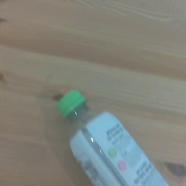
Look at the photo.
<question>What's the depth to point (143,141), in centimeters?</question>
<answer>30.6 centimeters</answer>
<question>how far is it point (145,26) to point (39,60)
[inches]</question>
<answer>6.5 inches</answer>
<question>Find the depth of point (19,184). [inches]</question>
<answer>10.5 inches</answer>
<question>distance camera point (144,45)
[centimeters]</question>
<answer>35.7 centimeters</answer>
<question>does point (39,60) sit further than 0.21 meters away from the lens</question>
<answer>yep</answer>
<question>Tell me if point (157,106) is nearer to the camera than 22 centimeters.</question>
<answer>nope</answer>
